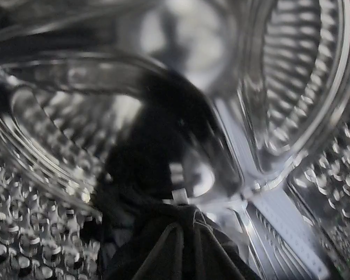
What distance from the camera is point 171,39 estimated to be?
0.152m

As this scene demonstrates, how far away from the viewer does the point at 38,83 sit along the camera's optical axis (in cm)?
16.7

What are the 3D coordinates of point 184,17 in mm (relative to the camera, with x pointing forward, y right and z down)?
(137, 7, -106)

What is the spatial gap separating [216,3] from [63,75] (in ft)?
0.540

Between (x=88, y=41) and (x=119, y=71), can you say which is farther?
(x=119, y=71)

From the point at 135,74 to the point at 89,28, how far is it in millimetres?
62

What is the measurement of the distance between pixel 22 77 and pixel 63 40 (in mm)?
71

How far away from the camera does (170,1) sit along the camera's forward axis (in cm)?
12.6

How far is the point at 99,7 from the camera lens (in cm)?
12.5

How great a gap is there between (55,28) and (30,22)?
29mm

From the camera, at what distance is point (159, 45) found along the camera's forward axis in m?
0.155

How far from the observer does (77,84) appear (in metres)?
0.173

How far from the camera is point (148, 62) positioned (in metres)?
0.166

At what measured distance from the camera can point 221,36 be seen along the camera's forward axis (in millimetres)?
152

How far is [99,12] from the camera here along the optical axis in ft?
0.421

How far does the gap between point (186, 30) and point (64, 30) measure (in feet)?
0.375

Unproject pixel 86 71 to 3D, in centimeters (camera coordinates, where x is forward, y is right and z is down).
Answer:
(16.6, -9.0, -6.8)

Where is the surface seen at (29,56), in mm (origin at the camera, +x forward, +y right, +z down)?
(148, -152, -84)
